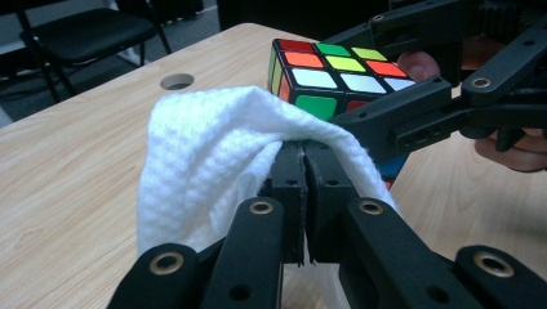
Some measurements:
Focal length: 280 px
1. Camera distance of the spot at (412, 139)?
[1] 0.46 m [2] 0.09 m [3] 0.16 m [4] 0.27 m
2
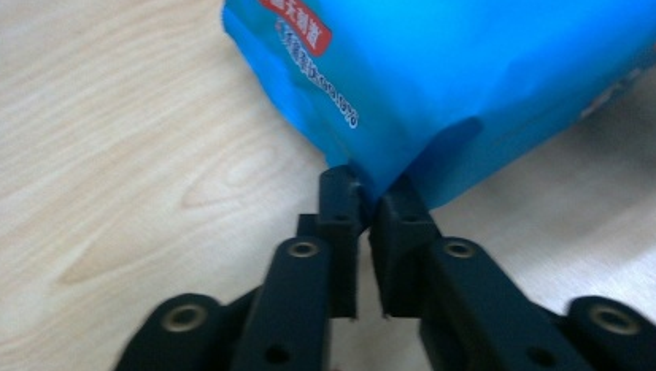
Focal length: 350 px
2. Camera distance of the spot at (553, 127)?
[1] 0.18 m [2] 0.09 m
2
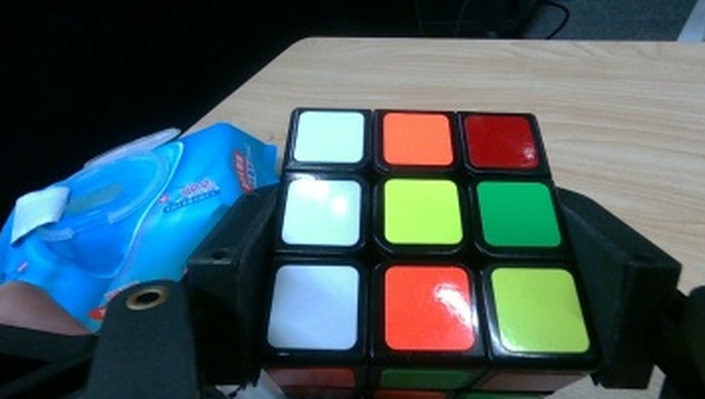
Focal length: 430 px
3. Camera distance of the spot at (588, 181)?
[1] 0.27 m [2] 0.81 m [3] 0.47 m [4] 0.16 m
1
